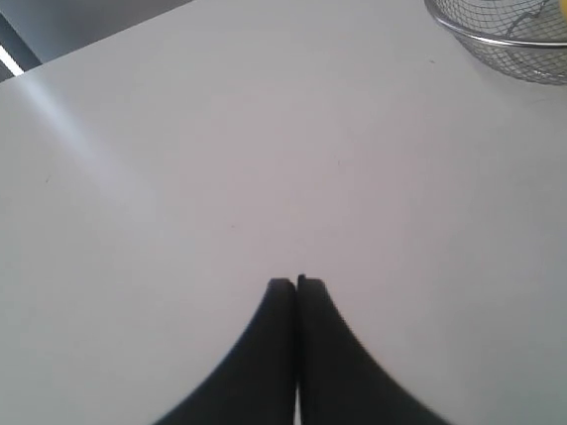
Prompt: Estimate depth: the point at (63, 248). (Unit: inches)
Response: 14.9 inches or so.

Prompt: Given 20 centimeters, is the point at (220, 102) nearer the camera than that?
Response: Nope

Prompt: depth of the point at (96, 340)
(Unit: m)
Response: Depth: 0.302 meters.

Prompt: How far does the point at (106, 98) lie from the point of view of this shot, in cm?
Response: Around 54.2 centimeters.

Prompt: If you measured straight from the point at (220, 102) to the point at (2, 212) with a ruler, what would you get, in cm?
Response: I'd say 21.9 centimeters.

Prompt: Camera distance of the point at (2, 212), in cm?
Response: The point at (2, 212) sits about 44.6 centimeters away.

